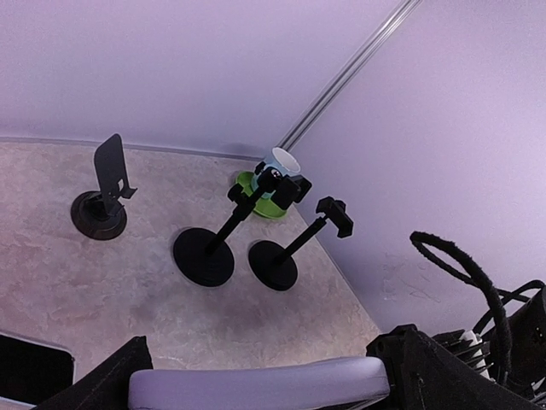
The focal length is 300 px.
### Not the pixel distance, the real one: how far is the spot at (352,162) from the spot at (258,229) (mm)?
Somewhere around 331 millimeters.

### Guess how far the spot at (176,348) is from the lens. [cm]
About 36.3 centimeters from the camera.

